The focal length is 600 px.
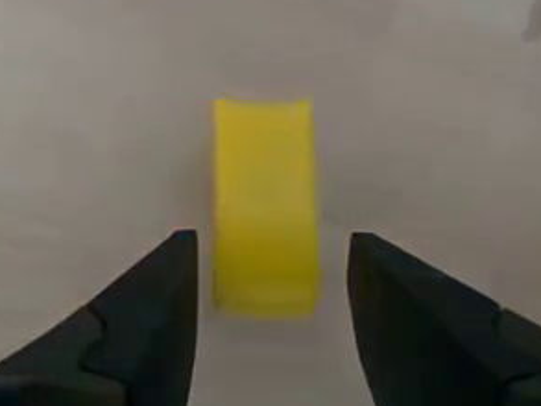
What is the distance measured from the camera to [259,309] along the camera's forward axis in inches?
4.05

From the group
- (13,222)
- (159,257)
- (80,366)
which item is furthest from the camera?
(13,222)

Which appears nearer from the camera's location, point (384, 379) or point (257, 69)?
point (384, 379)

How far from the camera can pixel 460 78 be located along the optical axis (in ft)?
0.400

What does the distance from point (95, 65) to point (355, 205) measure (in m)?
0.058

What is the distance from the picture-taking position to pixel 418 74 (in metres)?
0.121

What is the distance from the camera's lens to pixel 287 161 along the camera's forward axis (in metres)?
0.102

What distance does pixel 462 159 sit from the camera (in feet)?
0.405

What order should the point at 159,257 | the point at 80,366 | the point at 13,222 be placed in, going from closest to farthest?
the point at 80,366, the point at 159,257, the point at 13,222

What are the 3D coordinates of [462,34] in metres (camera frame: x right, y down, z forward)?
(0.038, -0.034, 0.121)

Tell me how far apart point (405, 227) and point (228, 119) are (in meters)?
0.044

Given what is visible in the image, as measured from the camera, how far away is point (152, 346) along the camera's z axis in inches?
2.61

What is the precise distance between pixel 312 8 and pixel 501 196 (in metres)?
0.054

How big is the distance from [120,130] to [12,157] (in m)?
0.022

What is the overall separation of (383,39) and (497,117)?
0.092 ft

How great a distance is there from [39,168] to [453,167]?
0.082 metres

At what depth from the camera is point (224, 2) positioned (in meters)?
0.115

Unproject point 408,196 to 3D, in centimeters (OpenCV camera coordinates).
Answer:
(2.7, -0.2, 12.3)

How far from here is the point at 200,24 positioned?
4.51 inches

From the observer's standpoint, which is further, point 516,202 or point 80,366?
point 516,202

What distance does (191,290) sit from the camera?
3.52 inches

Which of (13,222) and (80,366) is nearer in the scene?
(80,366)

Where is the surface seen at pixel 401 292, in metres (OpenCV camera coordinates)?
(0.018, 0.012, 0.085)
